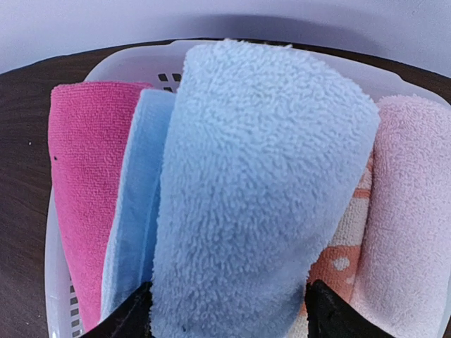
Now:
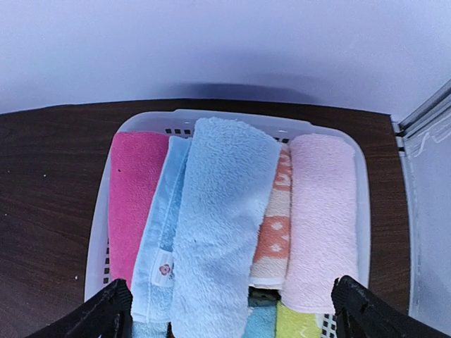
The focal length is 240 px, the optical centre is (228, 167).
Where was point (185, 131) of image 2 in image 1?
hidden
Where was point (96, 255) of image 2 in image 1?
[56, 272]
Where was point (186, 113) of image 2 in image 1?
[188, 45]
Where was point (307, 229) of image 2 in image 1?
[391, 272]
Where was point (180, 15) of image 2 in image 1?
out of view
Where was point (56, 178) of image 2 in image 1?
[41, 147]
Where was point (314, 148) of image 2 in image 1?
[421, 123]
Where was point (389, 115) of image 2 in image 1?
out of view
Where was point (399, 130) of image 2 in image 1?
out of view
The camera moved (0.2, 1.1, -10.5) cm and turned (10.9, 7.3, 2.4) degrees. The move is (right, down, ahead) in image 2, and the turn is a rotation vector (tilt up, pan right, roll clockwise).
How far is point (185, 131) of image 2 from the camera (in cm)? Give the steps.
Same point in image 1: hidden, so can't triangulate
Depth by eye ~ 24.6 cm
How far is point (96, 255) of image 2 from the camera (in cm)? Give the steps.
Same point in image 1: (56, 272)
Lens distortion: too large to triangulate
Depth by eye ~ 19.3 cm
